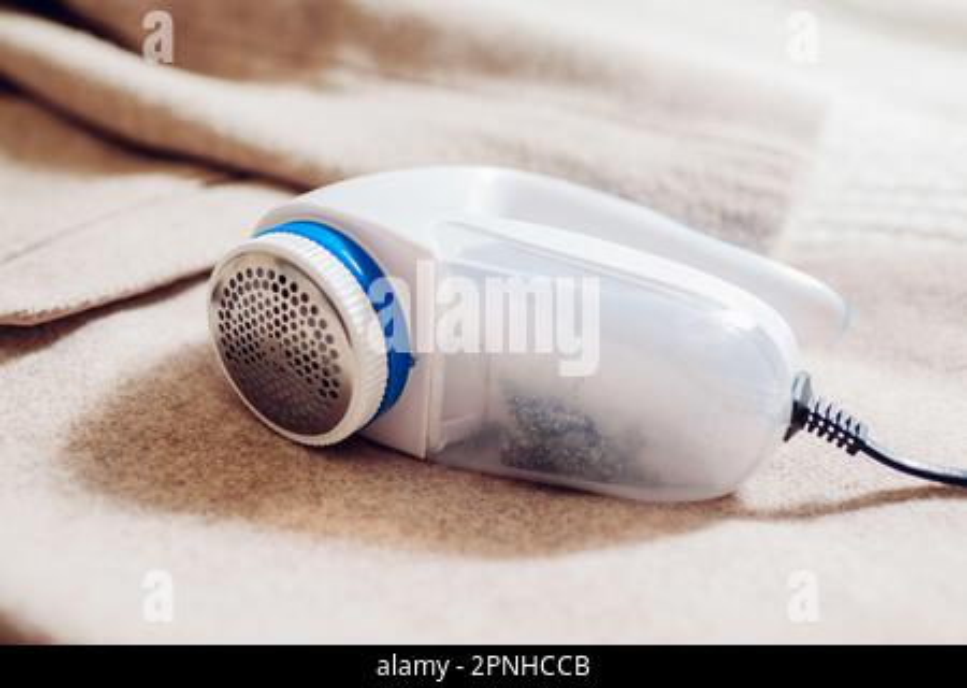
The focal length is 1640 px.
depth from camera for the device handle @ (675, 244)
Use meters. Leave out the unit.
0.418
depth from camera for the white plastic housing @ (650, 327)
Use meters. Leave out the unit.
0.362
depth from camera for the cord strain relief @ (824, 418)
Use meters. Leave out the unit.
0.372
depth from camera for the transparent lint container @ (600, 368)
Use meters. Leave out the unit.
0.366
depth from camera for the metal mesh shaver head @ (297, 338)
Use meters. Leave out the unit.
0.367
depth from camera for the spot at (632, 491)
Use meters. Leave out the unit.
0.370
